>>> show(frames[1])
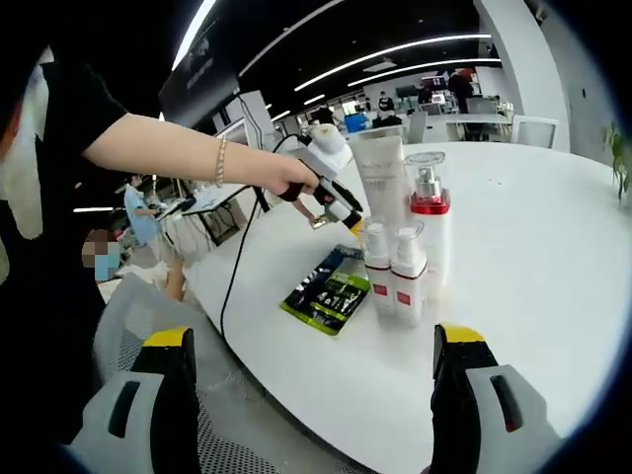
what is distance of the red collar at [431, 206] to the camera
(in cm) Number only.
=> 16.0
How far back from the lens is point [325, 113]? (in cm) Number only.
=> 429.3
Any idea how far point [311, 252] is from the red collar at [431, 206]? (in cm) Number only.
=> 28.1
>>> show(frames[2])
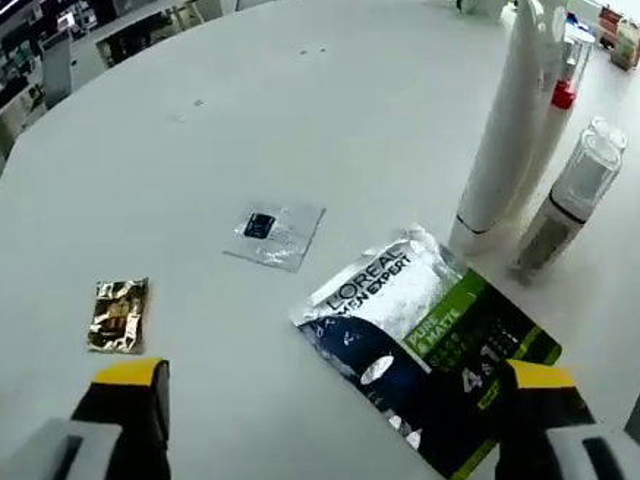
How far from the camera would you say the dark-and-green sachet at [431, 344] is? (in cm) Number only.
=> 17.7
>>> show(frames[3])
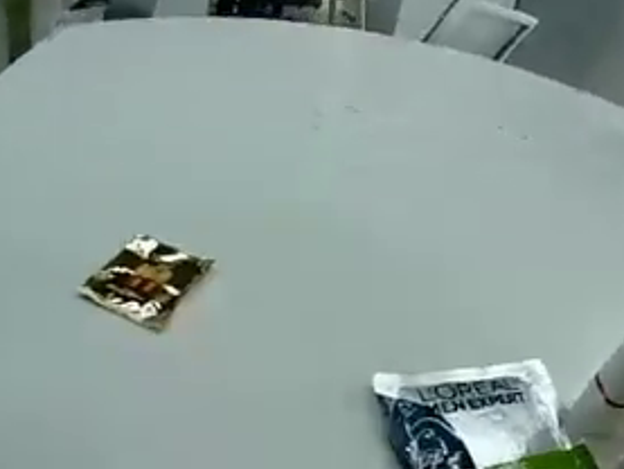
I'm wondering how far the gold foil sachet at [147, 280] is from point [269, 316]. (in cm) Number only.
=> 8.1
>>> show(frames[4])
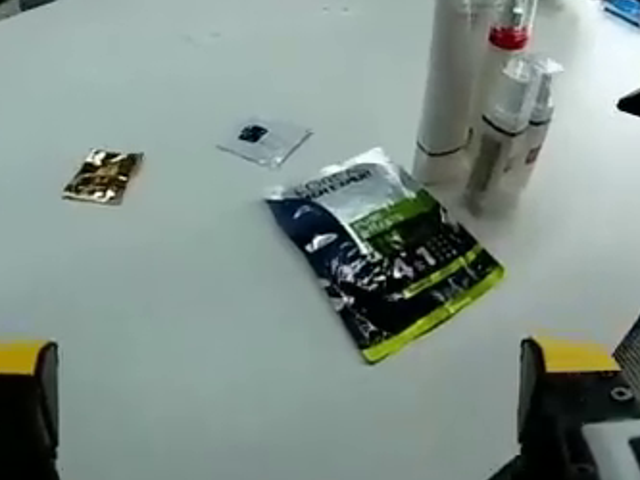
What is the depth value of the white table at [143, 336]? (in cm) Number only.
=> 23.6
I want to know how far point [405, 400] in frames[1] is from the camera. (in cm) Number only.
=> 13.4
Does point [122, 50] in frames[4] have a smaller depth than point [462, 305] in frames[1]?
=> no
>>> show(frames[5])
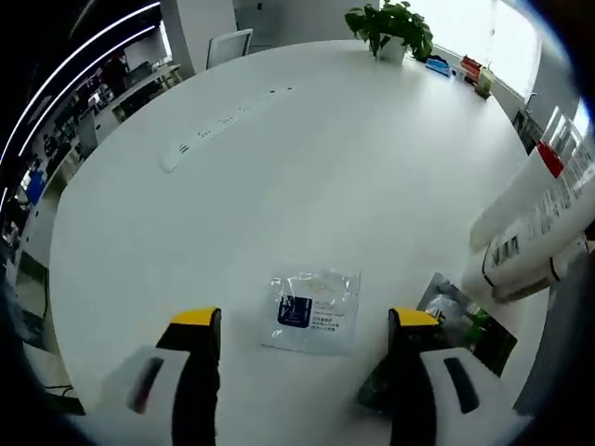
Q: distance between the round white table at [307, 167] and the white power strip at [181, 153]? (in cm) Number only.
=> 19.1
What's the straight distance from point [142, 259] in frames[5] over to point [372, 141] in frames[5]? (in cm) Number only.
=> 30.4
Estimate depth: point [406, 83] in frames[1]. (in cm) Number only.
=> 373.6
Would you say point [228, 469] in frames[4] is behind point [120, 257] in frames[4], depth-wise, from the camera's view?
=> no
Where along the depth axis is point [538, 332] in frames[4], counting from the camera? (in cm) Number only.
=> 24.2
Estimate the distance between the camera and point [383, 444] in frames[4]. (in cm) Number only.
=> 20.2
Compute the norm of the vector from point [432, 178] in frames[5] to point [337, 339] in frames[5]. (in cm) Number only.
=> 19.9
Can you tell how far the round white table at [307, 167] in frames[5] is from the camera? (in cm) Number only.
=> 20.2
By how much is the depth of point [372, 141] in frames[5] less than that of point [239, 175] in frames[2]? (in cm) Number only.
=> 6.6
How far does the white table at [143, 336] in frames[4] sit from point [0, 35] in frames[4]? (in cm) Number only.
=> 85.7
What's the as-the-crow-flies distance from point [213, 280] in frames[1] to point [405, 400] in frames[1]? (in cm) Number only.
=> 45.8
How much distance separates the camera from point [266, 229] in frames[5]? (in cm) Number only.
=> 16.7
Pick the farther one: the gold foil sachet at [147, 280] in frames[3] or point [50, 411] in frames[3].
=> gold foil sachet at [147, 280] in frames[3]
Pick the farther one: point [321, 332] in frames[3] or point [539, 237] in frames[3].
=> point [539, 237] in frames[3]
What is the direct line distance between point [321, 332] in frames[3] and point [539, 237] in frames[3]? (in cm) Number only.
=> 25.1
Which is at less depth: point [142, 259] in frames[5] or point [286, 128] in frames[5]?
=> point [142, 259] in frames[5]
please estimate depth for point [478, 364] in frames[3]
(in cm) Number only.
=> 26.6
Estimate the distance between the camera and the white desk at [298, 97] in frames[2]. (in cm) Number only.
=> 36.5
